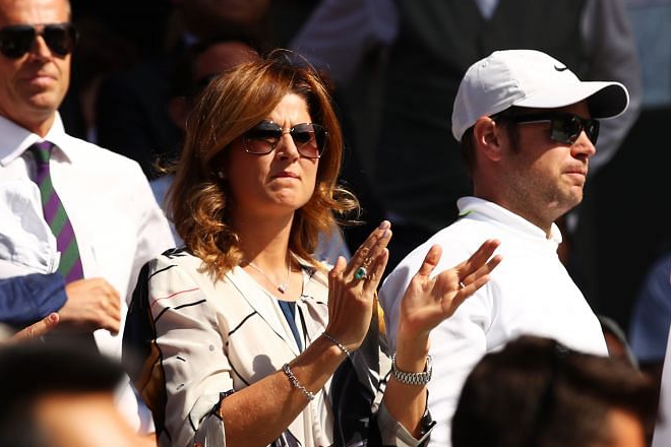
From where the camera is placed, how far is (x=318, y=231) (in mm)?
9055

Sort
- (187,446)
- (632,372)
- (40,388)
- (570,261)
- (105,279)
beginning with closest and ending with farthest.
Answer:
(40,388)
(632,372)
(187,446)
(105,279)
(570,261)

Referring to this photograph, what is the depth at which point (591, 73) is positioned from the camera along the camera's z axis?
1400 centimetres

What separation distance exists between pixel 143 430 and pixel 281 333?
3.53ft

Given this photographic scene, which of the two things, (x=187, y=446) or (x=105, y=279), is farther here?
(x=105, y=279)

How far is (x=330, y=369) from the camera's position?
7671mm

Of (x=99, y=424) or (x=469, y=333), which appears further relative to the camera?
(x=469, y=333)

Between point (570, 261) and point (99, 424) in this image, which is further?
point (570, 261)

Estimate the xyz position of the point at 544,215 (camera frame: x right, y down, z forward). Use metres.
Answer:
(0.63, -0.02, 9.56)

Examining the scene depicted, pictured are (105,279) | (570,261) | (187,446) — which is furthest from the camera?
(570,261)

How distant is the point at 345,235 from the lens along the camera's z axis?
11992 millimetres

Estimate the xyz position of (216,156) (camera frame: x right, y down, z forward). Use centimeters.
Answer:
(-33, -18, 880)

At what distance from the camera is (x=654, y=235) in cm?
1800

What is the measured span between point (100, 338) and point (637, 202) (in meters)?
8.64

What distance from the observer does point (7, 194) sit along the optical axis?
30.0 ft

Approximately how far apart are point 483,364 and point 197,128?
2.92 metres

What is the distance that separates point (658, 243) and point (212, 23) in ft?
17.0

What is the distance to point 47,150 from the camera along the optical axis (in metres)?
10.1

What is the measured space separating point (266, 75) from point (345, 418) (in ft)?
3.62

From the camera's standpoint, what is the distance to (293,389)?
762 centimetres

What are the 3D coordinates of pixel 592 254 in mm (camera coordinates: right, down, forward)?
(1395, 169, 17267)

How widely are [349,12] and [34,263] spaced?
4.99m

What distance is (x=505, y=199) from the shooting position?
9.59m
